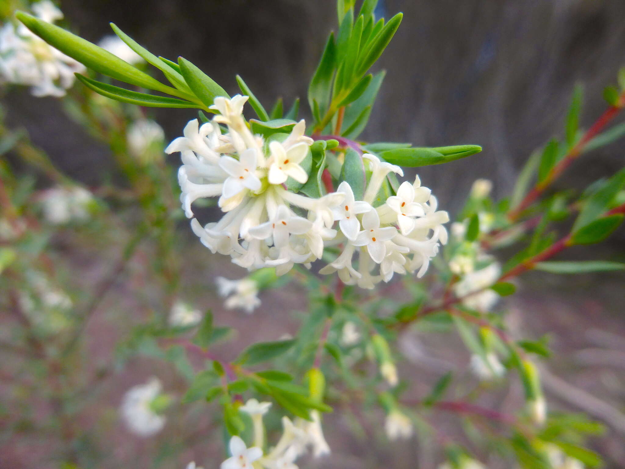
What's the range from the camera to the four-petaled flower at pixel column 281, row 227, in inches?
About 1.8 in.
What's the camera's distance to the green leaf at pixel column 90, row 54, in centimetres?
About 4.8 cm.
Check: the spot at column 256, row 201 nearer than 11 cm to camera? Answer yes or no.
Yes.
